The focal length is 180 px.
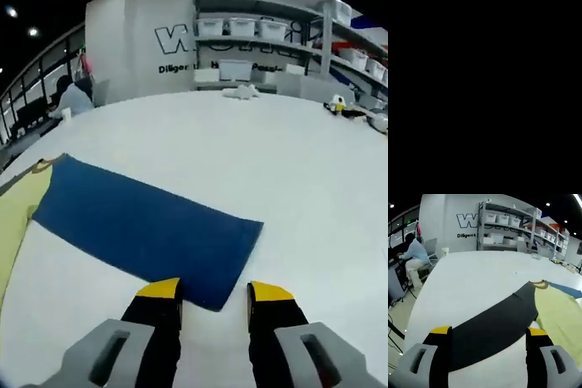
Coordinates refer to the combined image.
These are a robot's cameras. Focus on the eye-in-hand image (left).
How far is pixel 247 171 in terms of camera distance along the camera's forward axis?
0.231 m

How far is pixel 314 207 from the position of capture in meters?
0.170

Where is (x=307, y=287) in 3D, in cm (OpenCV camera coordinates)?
(8.8, 7.4, 10.6)

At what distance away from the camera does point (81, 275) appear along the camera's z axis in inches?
5.25

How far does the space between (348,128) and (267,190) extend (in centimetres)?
52.7

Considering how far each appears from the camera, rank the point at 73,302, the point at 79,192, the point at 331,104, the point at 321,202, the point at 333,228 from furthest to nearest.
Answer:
the point at 331,104 > the point at 79,192 > the point at 321,202 > the point at 333,228 > the point at 73,302

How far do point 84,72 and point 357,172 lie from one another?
3021 millimetres

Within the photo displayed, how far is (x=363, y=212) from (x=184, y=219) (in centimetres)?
22.2

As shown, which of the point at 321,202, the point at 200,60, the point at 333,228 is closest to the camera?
the point at 333,228

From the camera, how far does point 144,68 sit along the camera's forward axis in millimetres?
2078

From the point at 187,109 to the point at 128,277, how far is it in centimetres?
51.0

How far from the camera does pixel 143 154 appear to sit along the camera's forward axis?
11.74 inches

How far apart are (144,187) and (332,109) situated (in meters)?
0.779

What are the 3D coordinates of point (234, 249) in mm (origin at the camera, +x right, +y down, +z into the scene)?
(33, 46, 141)

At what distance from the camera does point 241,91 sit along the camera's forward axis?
1.988 ft

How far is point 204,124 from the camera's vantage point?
38.7 centimetres

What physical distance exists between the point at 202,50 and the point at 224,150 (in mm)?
2424

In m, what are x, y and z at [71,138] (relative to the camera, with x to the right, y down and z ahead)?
(-0.418, -0.189, 0.484)

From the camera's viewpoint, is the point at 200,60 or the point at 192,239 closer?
the point at 192,239

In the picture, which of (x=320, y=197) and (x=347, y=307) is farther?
(x=320, y=197)

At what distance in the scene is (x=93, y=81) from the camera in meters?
1.979

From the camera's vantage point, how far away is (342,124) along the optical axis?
0.432 metres

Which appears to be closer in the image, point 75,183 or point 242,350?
point 242,350
